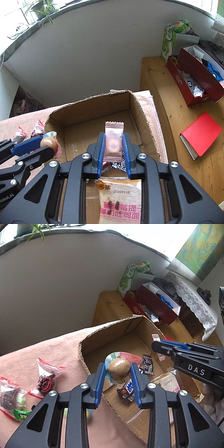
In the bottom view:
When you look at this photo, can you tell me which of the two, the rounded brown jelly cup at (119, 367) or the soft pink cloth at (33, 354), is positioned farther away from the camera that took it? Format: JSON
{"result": "soft pink cloth"}
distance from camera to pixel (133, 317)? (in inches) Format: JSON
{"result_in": 8.6}
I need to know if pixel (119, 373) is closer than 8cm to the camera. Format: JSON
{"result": false}
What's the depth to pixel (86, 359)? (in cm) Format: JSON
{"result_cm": 20.3}
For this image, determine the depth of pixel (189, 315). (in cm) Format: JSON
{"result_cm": 104.3}
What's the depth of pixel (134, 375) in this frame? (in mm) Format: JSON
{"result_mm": 96}
